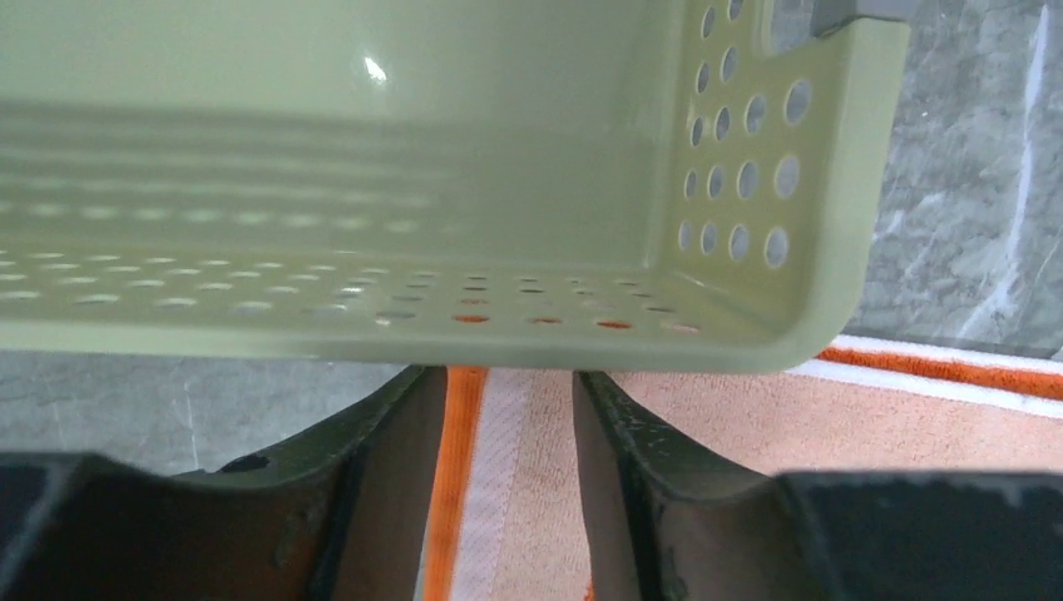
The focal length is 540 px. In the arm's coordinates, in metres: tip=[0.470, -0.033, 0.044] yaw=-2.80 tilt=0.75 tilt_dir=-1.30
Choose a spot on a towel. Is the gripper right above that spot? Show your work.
Towel: at (891, 406)
Spot straight below the gripper: (505, 341)
Offset right in the image ≈ 0.140 m
Offset up in the image ≈ -0.024 m
Image right, in the arm's axes = (cos(yaw), sin(yaw)) = (cos(-2.80), sin(-2.80)) = (-0.942, -0.335)
Image up, in the arm's axes = (-sin(yaw), cos(yaw)) = (0.335, -0.942)
Move = offset right × image right + offset up × image up = 0.140 × (-0.942, -0.335) + (-0.024) × (0.335, -0.942) = (-0.140, -0.024) m
New position = tip + move = (0.470, -0.033) + (-0.140, -0.024) = (0.330, -0.057) m
Length of the move = √((-0.140)² + (-0.024)²) = 0.142 m
Lined up (within 0.02 m)? 0.142 ≥ 0.02, so no
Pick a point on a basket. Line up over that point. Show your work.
Basket: at (540, 184)
Spot straight below the gripper: (505, 341)
Offset right in the image ≈ 0.011 m
Offset up in the image ≈ 0.052 m
Image right, in the arm's axes = (cos(yaw), sin(yaw)) = (cos(-2.80), sin(-2.80)) = (-0.942, -0.335)
Image up, in the arm's axes = (-sin(yaw), cos(yaw)) = (0.335, -0.942)
Move = offset right × image right + offset up × image up = 0.011 × (-0.942, -0.335) + 0.052 × (0.335, -0.942) = (0.007, -0.053) m
New position = tip + move = (0.470, -0.033) + (0.007, -0.053) = (0.477, -0.086) m
Length of the move = √(0.007² + (-0.053)²) = 0.053 m
Lined up before moving (within 0.02 m)? 0.053 ≥ 0.02, so no
